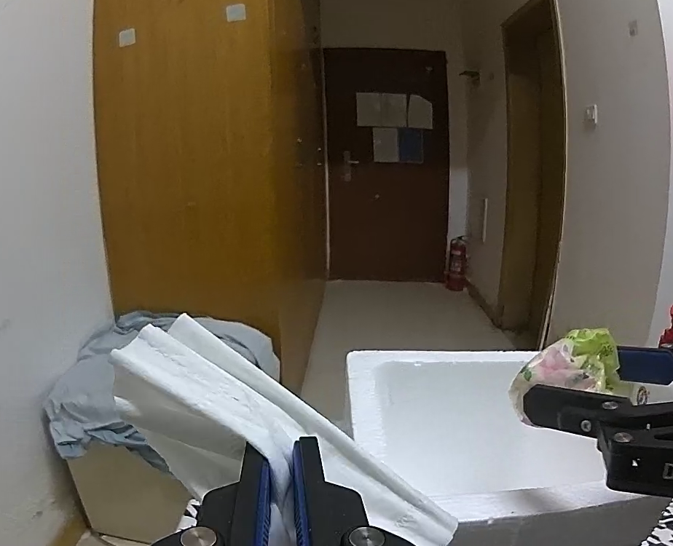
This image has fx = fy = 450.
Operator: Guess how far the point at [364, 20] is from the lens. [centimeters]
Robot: 345.9 cm
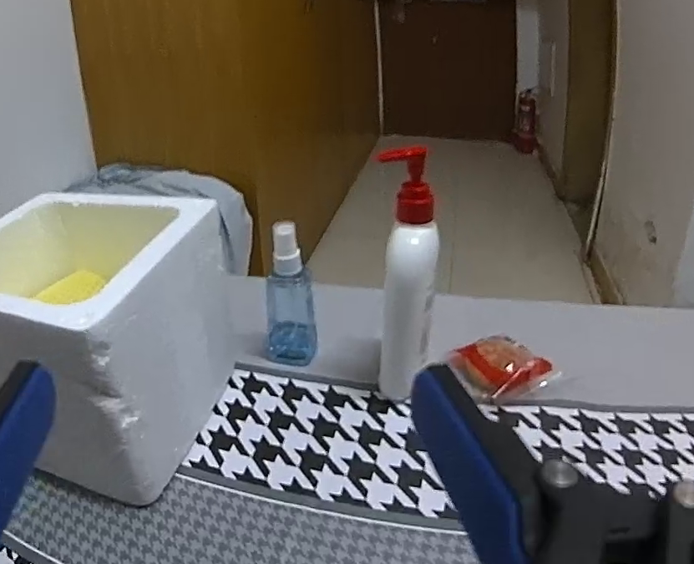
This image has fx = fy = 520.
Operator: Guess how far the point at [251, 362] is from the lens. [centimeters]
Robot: 45.9 cm
